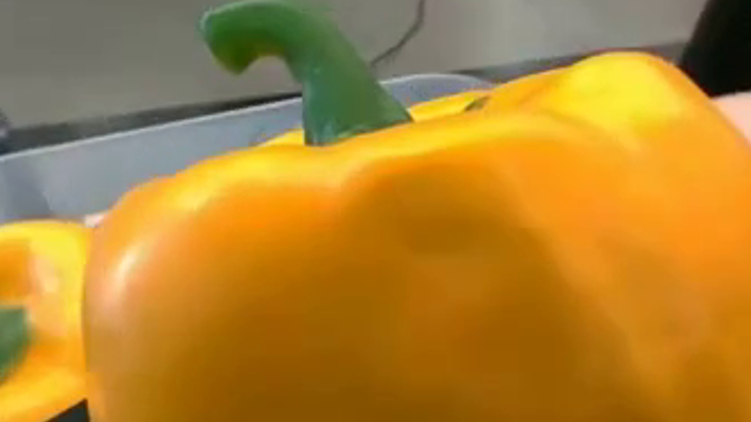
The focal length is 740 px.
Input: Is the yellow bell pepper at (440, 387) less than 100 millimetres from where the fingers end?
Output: yes
